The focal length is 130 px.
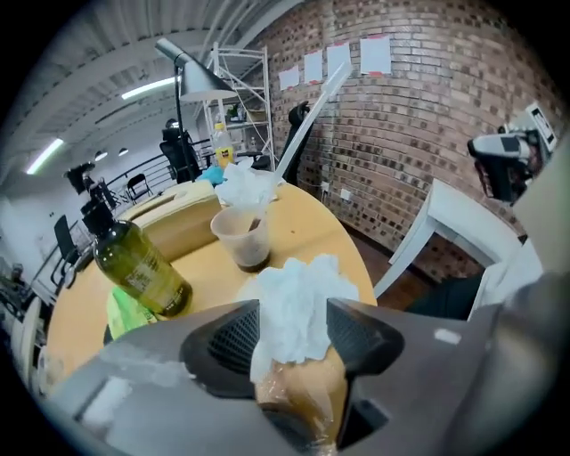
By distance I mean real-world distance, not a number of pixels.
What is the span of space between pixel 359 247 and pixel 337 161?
0.806m

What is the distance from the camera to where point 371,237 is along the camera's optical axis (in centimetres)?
112.3

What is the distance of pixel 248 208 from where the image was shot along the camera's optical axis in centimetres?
17.2

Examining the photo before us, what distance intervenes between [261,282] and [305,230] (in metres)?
0.127

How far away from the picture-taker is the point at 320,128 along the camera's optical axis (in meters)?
1.033

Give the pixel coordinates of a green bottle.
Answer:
(142,266)

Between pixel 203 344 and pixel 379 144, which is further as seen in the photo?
pixel 379 144

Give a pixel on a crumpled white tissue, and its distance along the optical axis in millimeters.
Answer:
(298,298), 137 millimeters

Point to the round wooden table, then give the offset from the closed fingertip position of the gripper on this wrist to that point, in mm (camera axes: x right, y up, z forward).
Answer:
(298,226), offset (11, 64, 144)

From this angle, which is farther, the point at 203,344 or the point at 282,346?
the point at 282,346

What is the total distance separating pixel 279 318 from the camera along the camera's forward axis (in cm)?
12.7

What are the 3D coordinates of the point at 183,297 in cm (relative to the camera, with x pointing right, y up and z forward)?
(-14.0, -8.7, 14.3)

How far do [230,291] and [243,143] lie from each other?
1896mm

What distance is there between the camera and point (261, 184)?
328mm

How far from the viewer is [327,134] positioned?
1016mm

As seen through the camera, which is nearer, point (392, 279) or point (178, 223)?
point (178, 223)

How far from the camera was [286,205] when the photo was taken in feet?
1.039

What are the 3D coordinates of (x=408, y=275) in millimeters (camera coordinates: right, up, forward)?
(1008, -365, 884)

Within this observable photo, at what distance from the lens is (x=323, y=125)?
99.0cm

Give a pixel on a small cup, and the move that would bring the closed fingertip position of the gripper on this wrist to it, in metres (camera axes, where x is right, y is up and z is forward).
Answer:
(242, 239), offset (-0.056, 0.046, 0.028)

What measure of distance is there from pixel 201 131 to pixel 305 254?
4826 millimetres
